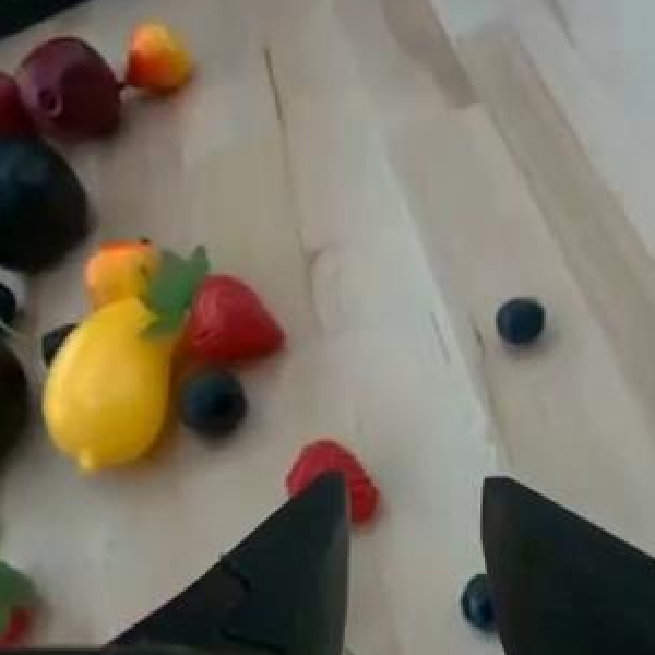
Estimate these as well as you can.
The true width of the small dark berry located at 210,394 is 2.2 cm.
